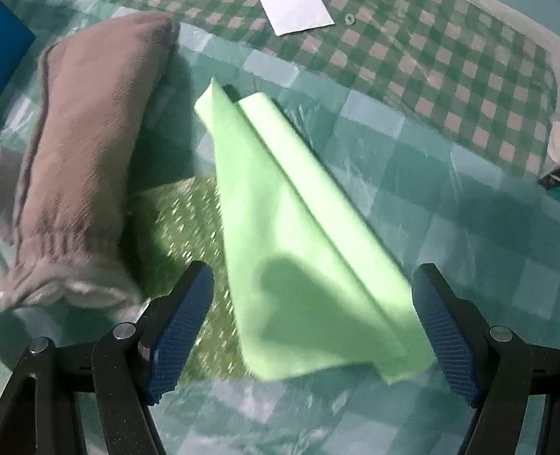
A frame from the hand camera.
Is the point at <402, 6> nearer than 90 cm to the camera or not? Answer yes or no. Yes.
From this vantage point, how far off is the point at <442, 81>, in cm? 49
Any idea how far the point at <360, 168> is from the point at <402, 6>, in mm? 560
